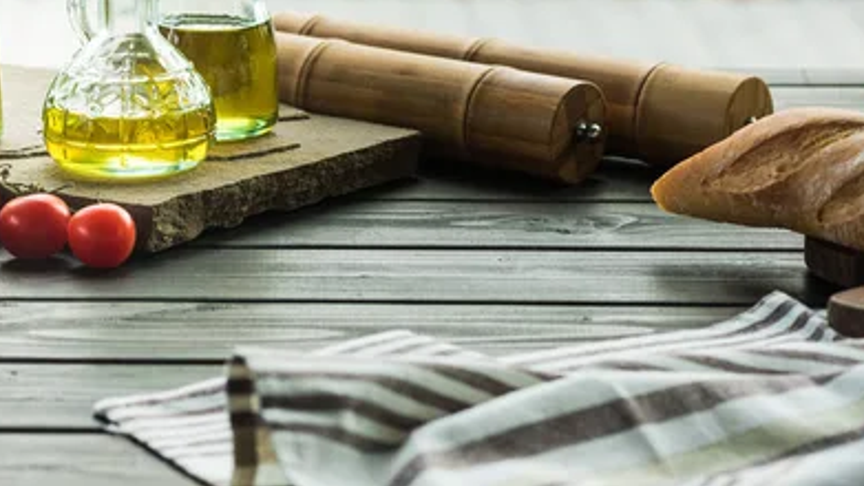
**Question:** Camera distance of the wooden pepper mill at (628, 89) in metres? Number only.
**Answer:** 1.97

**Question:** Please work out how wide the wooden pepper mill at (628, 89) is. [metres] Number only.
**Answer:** 0.06

